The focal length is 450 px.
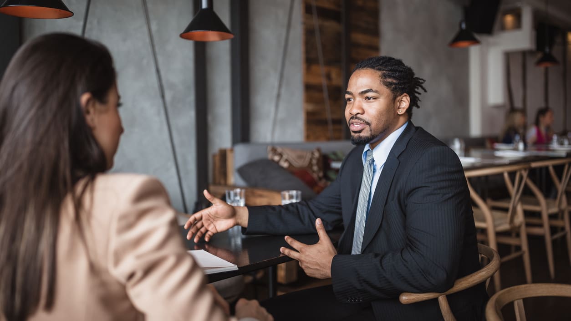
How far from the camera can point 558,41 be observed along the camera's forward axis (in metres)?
10.8

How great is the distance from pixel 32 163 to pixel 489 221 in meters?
2.79

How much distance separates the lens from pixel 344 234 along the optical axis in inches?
64.8

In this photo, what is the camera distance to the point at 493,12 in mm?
7707

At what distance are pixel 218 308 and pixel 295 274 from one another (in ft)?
8.47

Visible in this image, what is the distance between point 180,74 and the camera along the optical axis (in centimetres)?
406

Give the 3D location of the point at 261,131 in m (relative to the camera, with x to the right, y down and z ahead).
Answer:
(-0.26, -0.31, 4.74)

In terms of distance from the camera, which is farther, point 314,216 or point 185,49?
point 185,49

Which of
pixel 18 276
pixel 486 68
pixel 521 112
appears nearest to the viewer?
pixel 18 276

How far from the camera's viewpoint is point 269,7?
15.6 ft

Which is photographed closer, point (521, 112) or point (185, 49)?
point (185, 49)

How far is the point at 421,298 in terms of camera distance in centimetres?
131

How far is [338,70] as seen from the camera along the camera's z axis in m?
5.46

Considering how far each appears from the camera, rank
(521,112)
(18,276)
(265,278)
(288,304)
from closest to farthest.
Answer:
1. (18,276)
2. (288,304)
3. (265,278)
4. (521,112)

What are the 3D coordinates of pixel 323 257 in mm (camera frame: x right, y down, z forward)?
(120, 312, 1433)

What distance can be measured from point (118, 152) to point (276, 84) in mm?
1893

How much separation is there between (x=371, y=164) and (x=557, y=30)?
1091 centimetres

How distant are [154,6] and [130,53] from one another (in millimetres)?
507

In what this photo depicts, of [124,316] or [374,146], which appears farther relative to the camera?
[374,146]

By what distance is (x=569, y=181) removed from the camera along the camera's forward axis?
5215 mm

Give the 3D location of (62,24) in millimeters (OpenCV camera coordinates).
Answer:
(-1637, -998, 3283)

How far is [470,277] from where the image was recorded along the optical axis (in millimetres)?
1363

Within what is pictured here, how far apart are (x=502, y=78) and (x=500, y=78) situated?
3cm
